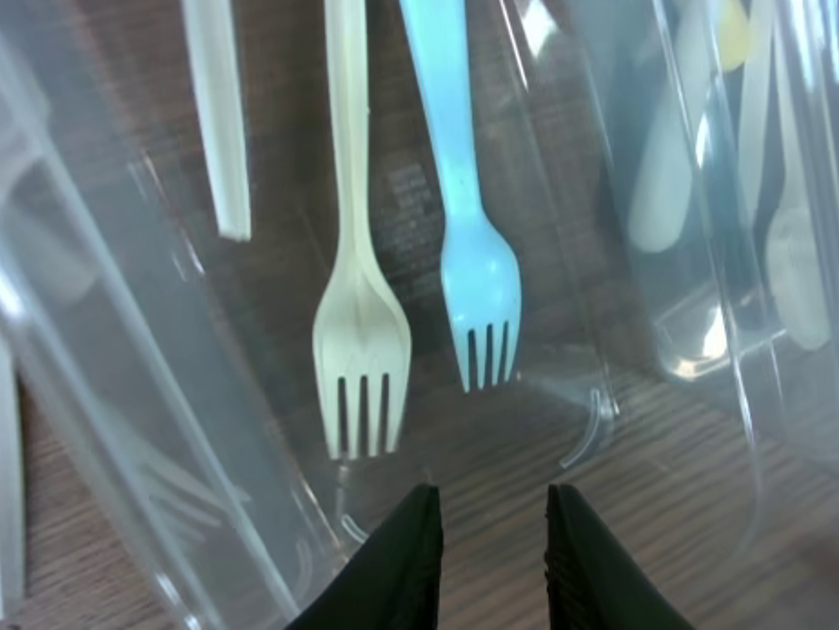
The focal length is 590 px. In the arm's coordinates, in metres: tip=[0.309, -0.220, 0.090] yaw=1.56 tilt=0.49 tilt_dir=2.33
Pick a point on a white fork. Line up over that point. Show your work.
White fork: pixel (362, 342)
Where the gripper would land: (392, 387)
Gap right in the picture ≈ -0.009 m
Gap up in the picture ≈ 0.015 m
Picture right, in the arm's axes = (cos(yaw), sin(yaw)) = (cos(1.56), sin(1.56)) = (0.011, 1.000)
Picture up, in the arm's axes = (-sin(yaw), cos(yaw)) = (-1.000, 0.011)
Move = gap right × picture right + gap up × picture up = -0.009 × (0.011, 1.000) + 0.015 × (-1.000, 0.011) = (-0.015, -0.009) m
New position = tip + move = (0.309, -0.220) + (-0.015, -0.009) = (0.294, -0.229) m
Distance to move = √((-0.015)² + (-0.009)²) = 0.017 m
Already lined up (within 0.02 m)? 0.017 < 0.02, so yes
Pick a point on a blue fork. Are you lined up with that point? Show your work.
Blue fork: pixel (480, 264)
Where the gripper would land: (392, 387)
Gap right in the picture ≈ 0.029 m
Gap up in the picture ≈ 0.035 m
Picture right, in the arm's axes = (cos(yaw), sin(yaw)) = (cos(1.56), sin(1.56)) = (0.011, 1.000)
Picture up, in the arm's axes = (-sin(yaw), cos(yaw)) = (-1.000, 0.011)
Move = gap right × picture right + gap up × picture up = 0.029 × (0.011, 1.000) + 0.035 × (-1.000, 0.011) = (-0.035, 0.029) m
New position = tip + move = (0.309, -0.220) + (-0.035, 0.029) = (0.274, -0.191) m
Distance to move = √((-0.035)² + 0.029²) = 0.045 m
Lined up (within 0.02 m)? 0.045 ≥ 0.02, so no
